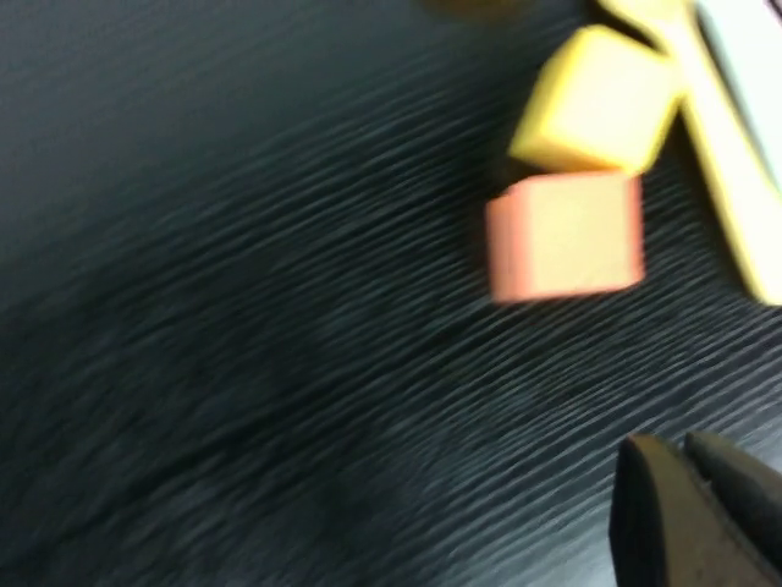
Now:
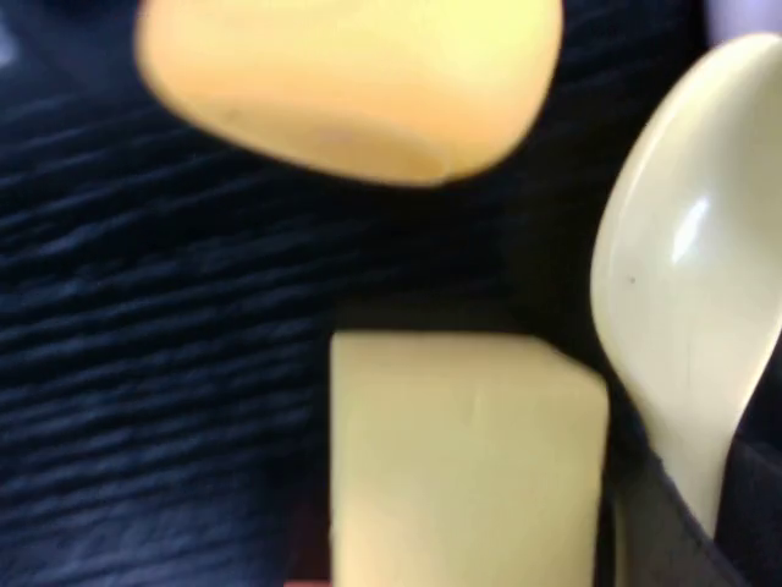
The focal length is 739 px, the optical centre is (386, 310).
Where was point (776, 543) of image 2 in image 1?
on the gripper
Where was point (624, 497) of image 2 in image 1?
on the gripper
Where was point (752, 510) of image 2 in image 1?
on the gripper
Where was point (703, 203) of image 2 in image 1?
out of view
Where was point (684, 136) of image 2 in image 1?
out of view
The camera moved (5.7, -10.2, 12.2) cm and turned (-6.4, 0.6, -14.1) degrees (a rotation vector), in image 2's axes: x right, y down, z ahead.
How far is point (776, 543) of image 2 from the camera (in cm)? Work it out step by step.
Same point in image 1: it moves with the camera, so can't triangulate
Depth ≈ 9.5 cm
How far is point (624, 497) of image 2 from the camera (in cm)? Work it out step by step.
Same point in image 1: it moves with the camera, so can't triangulate
Depth ≈ 9.5 cm
